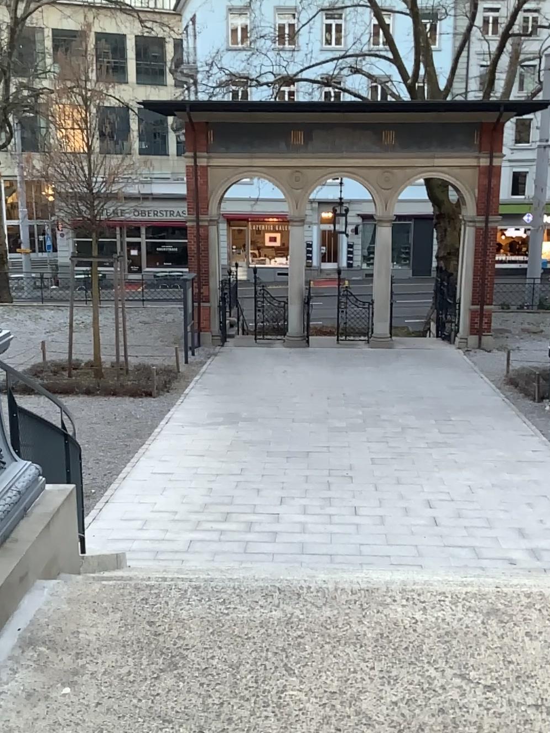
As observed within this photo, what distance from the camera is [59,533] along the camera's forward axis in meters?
3.82

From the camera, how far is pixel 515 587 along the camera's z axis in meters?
3.44

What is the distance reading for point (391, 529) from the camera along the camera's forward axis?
4.34 meters

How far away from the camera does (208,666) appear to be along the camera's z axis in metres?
2.89

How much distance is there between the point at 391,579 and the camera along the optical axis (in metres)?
3.55

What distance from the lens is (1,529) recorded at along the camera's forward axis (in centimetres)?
345

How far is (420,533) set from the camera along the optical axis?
428 cm

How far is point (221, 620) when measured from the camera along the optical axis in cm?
320

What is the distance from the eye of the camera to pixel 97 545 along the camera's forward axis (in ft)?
13.4
